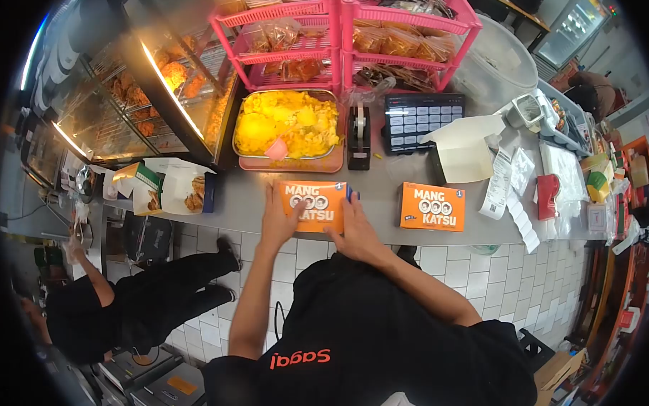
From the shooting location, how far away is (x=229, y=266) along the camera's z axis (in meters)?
1.415

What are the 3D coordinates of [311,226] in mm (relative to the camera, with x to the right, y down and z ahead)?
(-29, 53, 507)

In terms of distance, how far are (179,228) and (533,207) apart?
6.785ft

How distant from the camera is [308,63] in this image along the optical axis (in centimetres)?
58.0

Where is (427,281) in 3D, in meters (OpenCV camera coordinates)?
(0.193, 0.150, 0.368)

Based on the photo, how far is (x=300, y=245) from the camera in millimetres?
1413

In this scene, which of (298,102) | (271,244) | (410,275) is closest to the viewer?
(410,275)

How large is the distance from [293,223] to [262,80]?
0.508 meters

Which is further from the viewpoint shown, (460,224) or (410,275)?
(460,224)

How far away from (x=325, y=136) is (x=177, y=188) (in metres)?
0.536

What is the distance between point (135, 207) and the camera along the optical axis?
0.612m

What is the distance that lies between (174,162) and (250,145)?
29.1cm

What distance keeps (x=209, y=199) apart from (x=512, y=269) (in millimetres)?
1989

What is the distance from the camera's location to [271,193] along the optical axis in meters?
0.520

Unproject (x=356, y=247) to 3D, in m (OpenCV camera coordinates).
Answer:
(0.061, 0.085, 0.413)

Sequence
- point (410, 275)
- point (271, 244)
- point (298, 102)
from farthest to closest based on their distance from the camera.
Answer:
point (298, 102)
point (271, 244)
point (410, 275)

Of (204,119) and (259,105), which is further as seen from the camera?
(259,105)

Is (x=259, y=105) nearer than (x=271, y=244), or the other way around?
(x=271, y=244)

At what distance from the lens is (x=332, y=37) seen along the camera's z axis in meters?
0.389

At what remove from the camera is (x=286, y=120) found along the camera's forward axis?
0.528m

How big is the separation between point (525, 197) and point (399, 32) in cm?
65.2

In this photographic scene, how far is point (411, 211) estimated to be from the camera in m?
0.496

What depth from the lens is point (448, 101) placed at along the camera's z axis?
0.488 metres
